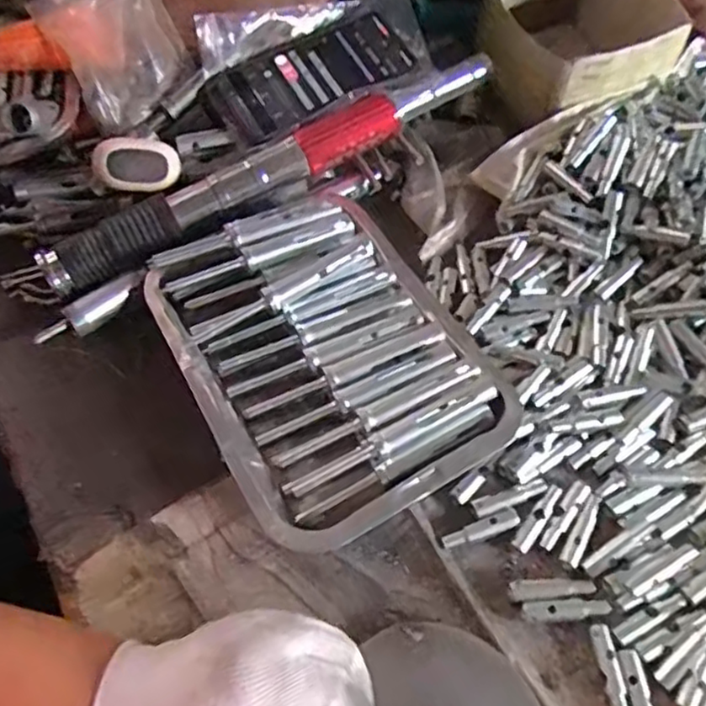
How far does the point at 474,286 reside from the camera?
51.5 cm

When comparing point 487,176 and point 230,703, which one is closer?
point 230,703

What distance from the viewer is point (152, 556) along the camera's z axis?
0.408 m

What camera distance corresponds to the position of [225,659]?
294 mm

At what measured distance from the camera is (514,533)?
420 millimetres

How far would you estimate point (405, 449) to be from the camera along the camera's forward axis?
0.425 metres

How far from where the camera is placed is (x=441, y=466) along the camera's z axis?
411mm

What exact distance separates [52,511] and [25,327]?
5.75 inches

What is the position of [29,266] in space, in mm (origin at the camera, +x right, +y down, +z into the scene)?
(-251, -68, 509)

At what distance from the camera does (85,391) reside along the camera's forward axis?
46.6 centimetres

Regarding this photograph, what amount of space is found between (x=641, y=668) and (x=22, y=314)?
0.477 metres

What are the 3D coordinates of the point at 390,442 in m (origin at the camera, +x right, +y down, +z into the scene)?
(0.023, 0.056, 0.419)

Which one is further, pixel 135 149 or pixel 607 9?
pixel 607 9

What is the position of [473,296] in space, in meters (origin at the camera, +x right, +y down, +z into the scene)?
(0.093, -0.044, 0.511)

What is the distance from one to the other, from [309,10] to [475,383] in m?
0.374

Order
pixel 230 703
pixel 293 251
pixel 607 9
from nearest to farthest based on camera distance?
pixel 230 703 < pixel 293 251 < pixel 607 9

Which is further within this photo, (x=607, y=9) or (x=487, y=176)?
(x=607, y=9)

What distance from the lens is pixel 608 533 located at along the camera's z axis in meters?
0.419

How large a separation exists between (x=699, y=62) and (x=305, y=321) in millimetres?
496

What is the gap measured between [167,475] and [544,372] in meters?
0.266

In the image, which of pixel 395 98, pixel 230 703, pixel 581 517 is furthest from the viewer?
pixel 395 98

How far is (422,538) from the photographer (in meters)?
0.416

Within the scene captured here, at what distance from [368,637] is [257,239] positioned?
0.911ft
